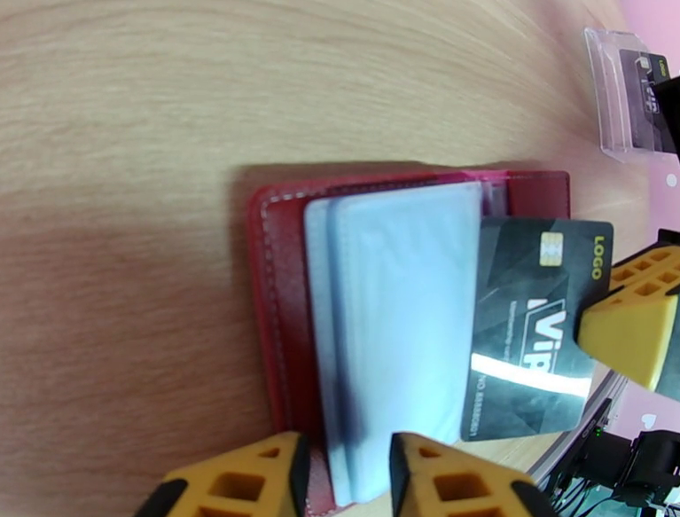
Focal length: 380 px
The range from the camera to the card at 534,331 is 4.6 inches.
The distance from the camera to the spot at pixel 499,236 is 4.5 inches.
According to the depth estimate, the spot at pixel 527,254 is 4.5 inches from the camera.
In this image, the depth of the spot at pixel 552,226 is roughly 4.4 inches.
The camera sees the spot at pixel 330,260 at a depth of 3.3 inches.
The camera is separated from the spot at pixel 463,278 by 4.4 inches.
